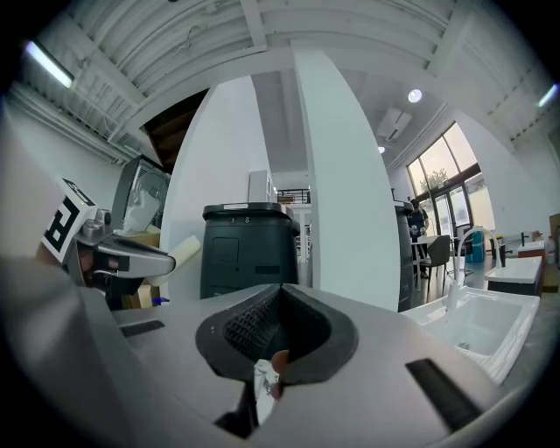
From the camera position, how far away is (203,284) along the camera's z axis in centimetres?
63.9

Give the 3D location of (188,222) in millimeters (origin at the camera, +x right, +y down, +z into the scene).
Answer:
(-615, 19, 778)

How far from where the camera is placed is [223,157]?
1.216 meters

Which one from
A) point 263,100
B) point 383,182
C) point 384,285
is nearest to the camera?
point 384,285

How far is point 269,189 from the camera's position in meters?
2.132

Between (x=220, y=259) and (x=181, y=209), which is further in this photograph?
(x=181, y=209)

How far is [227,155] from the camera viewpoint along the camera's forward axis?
1.303m

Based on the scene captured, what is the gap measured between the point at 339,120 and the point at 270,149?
5296 mm

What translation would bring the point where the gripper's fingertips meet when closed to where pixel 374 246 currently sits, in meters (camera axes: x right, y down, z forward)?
(0.230, 0.010, 0.166)

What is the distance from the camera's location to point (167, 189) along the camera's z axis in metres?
1.378

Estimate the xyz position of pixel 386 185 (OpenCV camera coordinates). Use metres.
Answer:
(0.284, -0.094, 0.295)

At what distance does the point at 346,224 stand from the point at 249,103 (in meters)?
2.675

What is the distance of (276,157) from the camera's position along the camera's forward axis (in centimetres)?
539.8

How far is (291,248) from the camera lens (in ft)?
2.263

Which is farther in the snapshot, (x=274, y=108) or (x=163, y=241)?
(x=274, y=108)

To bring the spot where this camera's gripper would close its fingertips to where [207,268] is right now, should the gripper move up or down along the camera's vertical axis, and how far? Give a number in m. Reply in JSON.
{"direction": "down", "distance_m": 0.212}

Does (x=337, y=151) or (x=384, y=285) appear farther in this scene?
(x=337, y=151)

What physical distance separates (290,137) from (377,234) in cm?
524.0

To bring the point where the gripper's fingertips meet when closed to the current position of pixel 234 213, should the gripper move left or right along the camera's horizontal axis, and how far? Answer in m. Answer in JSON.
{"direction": "left", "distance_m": 0.239}

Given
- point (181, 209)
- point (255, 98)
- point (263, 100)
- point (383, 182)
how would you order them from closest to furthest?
point (383, 182)
point (181, 209)
point (255, 98)
point (263, 100)

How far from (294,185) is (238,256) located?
6.103 meters

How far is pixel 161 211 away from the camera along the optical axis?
1280 millimetres

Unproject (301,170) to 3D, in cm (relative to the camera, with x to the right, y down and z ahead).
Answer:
(99.7, -240.2, 612.8)

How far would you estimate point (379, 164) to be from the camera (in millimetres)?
307

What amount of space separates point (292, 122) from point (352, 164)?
191.63 inches

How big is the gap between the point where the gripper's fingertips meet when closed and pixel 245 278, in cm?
57.8

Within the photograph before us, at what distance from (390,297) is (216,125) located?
5.286 ft
